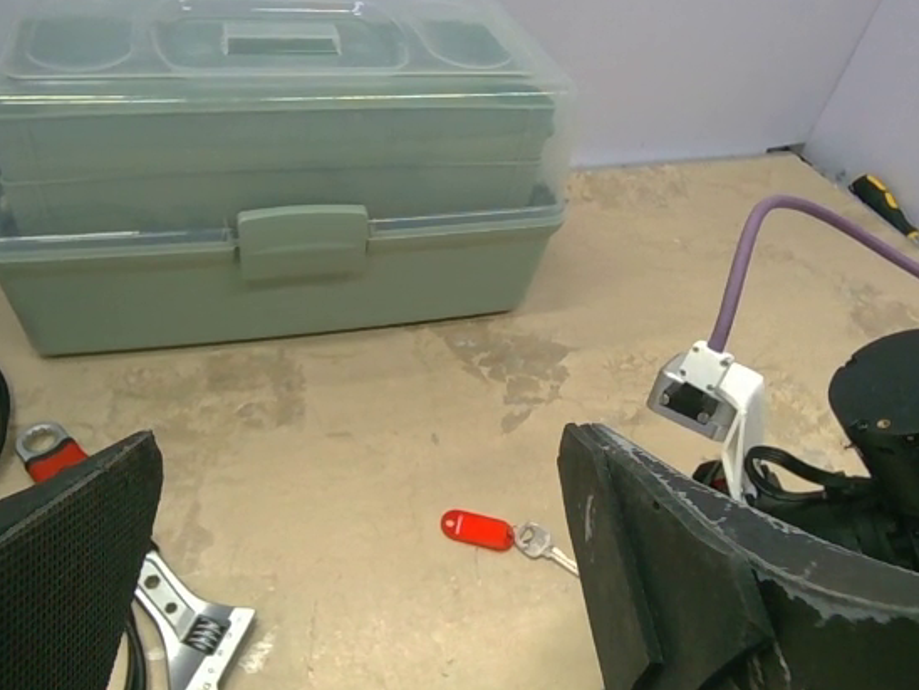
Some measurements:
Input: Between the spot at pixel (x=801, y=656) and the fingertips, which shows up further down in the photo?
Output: In the photo, the spot at pixel (x=801, y=656) appears further down.
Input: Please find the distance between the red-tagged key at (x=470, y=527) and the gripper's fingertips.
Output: From the end effector fingertips to the red-tagged key at (x=470, y=527) it is 353 millimetres.
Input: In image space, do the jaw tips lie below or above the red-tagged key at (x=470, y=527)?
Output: The jaw tips appear above the red-tagged key at (x=470, y=527) in the photo.
